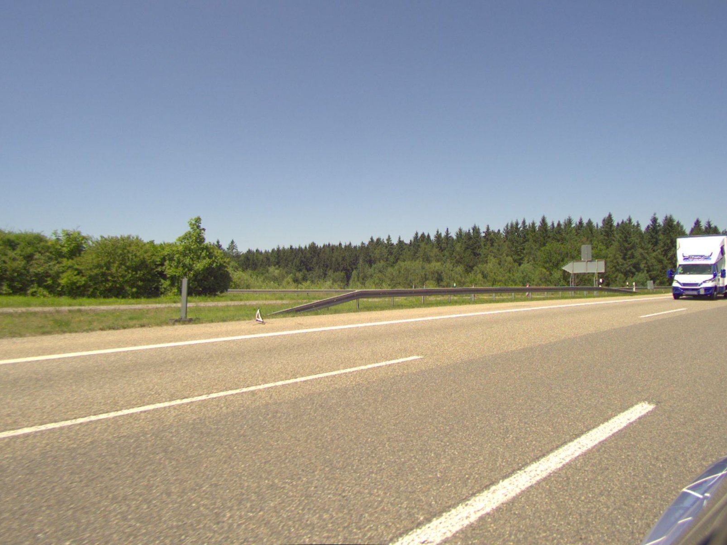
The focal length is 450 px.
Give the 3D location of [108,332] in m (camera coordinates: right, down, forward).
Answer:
(-6.04, 1.37, 10.32)

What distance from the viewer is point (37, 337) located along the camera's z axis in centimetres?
941

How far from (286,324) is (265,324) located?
1.86 feet

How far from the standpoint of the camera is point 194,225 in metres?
26.1

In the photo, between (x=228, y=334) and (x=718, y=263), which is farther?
(x=718, y=263)

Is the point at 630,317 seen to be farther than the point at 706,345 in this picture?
Yes

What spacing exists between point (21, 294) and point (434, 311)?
2293 centimetres

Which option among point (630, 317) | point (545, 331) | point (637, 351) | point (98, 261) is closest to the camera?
point (637, 351)

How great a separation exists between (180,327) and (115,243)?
16649 millimetres

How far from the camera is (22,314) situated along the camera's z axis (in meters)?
14.1

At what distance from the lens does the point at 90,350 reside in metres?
7.87

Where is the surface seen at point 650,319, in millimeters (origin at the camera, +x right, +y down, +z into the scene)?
(8895, 1410, 14654)

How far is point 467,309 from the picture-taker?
57.9 ft

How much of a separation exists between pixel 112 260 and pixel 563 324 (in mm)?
23039

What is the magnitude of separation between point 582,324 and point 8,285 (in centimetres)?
2774

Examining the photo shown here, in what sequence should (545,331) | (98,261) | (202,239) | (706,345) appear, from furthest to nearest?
1. (202,239)
2. (98,261)
3. (545,331)
4. (706,345)

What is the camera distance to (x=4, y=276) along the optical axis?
77.1 feet

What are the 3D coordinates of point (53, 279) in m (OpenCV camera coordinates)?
(-17.56, 0.41, 24.47)

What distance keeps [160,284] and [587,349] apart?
23.8 meters

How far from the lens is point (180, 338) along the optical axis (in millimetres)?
9580

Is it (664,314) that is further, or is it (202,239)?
(202,239)

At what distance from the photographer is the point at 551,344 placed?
9.43 m

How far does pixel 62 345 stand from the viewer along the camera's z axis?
8455 mm
